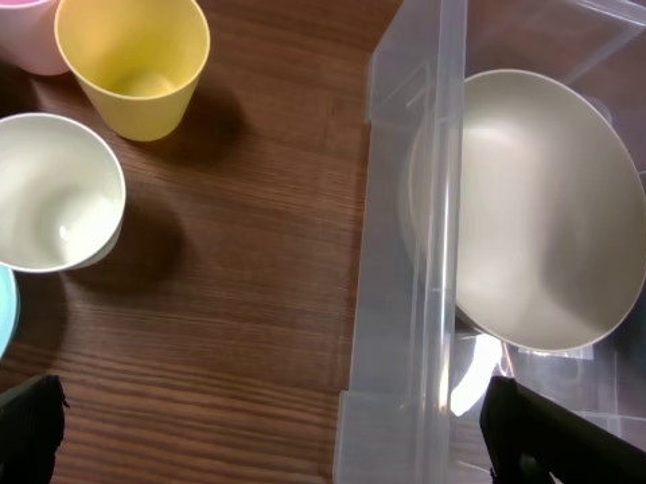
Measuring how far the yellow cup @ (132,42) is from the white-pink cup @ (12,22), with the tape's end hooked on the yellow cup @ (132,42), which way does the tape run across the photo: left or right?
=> Left.
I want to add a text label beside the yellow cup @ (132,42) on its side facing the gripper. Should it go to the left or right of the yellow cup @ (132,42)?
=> Right.
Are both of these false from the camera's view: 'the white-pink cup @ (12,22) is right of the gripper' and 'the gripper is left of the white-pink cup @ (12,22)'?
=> Yes.
